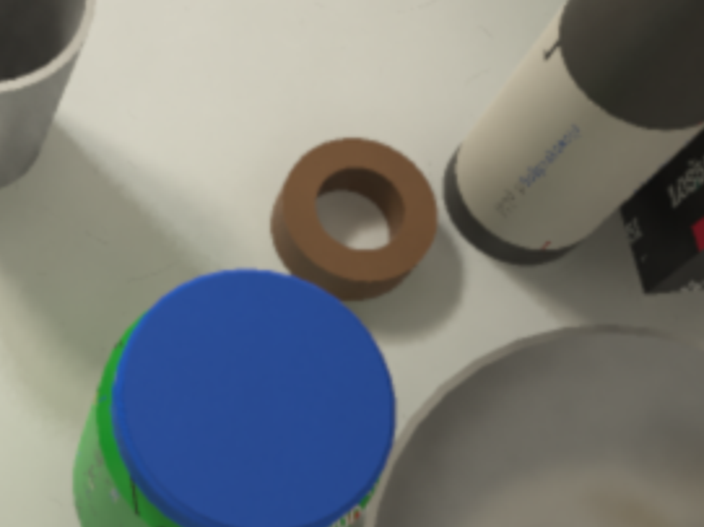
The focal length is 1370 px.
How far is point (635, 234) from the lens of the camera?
0.536 m

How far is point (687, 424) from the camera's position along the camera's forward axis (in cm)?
48.2

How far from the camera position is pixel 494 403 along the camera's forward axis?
0.461 meters

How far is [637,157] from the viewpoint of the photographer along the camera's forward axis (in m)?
0.451
